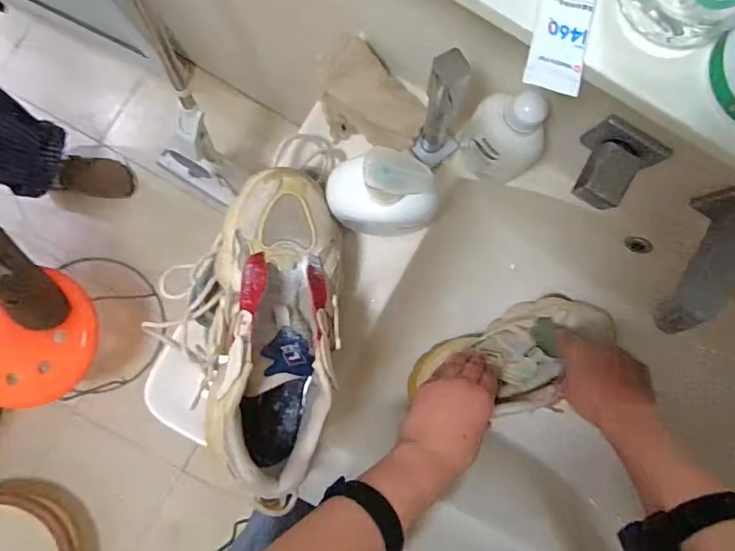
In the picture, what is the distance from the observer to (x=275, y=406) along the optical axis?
48.7 centimetres

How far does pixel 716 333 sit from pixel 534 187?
0.272 m

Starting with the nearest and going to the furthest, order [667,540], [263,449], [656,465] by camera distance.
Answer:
[667,540] < [656,465] < [263,449]

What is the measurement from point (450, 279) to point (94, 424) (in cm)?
114.5

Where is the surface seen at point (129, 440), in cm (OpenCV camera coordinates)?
(-61.0, 42.7, 138.1)

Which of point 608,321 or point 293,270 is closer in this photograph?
point 293,270

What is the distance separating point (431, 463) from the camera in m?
0.436

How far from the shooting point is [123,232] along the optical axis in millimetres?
1332

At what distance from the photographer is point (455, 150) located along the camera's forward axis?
1.765ft

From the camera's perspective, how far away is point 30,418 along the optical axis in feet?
4.387

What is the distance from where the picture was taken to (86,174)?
124.0 centimetres

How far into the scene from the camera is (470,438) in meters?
0.473

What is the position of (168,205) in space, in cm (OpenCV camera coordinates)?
(-51.0, -18.6, 134.2)

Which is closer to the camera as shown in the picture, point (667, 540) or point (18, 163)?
point (667, 540)

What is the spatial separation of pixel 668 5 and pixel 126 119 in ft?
4.371

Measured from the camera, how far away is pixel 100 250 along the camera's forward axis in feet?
4.371

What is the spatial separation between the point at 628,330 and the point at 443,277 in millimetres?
254

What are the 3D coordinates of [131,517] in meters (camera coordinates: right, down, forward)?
(-0.586, 0.607, 1.344)

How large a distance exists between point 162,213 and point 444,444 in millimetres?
1106

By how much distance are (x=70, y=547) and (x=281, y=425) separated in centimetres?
111.2

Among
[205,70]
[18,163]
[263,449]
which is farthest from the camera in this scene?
[205,70]

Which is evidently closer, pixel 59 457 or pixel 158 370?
pixel 158 370

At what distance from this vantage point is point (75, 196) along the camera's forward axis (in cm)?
127.1
